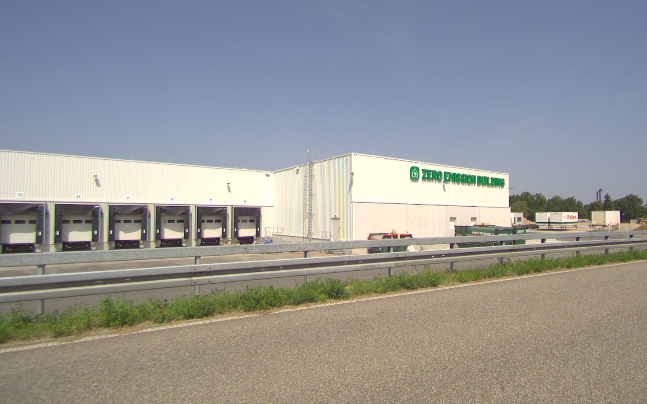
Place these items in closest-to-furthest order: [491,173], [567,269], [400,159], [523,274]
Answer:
[523,274] → [567,269] → [400,159] → [491,173]

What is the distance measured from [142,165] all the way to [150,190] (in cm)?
251

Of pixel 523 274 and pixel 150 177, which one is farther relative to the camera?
pixel 150 177

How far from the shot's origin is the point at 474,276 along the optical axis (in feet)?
25.4

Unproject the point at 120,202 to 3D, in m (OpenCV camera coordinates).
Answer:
(-19.45, 0.05, 34.70)

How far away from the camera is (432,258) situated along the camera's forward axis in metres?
7.98

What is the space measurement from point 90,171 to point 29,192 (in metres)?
4.80

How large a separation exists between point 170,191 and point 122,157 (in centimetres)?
530

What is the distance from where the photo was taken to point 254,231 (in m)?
42.5

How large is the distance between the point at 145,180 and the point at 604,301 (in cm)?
3848

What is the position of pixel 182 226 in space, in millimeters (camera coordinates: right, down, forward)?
(-15081, 2547, 38526)

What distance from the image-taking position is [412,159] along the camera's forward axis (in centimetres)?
3514

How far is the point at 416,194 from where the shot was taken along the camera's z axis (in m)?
35.3

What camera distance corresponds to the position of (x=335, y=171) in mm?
32621

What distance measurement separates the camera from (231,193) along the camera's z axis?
41.4 meters

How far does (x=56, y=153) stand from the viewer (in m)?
32.7

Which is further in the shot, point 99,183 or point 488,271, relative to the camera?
point 99,183

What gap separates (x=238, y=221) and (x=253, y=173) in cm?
580

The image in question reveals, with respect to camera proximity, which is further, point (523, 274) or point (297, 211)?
point (297, 211)

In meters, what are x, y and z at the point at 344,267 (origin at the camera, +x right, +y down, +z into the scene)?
(0.40, 1.19, 6.74)

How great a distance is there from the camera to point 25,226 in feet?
104

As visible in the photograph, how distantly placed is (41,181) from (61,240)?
5268 mm

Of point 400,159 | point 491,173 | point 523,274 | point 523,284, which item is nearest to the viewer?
point 523,284
